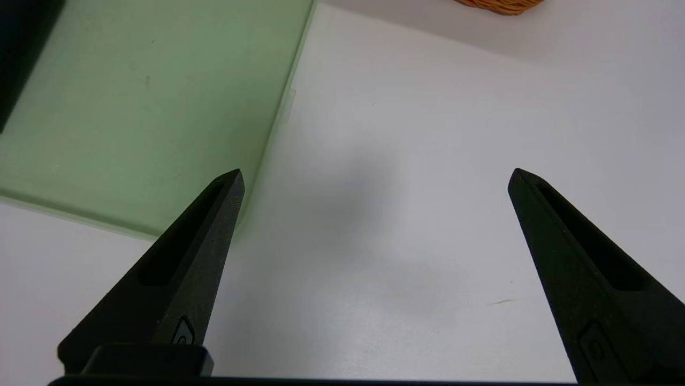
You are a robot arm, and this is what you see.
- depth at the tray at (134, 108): 0.262m
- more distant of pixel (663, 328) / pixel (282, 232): Pixel (282, 232)
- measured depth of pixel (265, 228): 0.255m
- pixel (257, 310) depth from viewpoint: 0.243m
